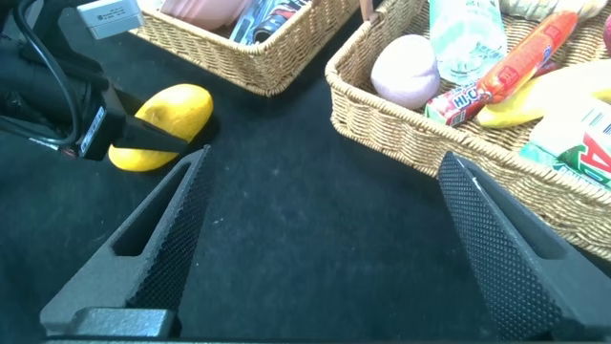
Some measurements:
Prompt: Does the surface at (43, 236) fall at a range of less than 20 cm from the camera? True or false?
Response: false

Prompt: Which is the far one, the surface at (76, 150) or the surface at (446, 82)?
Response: surface at (446, 82)

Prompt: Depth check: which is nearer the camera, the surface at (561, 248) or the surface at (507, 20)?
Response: surface at (561, 248)

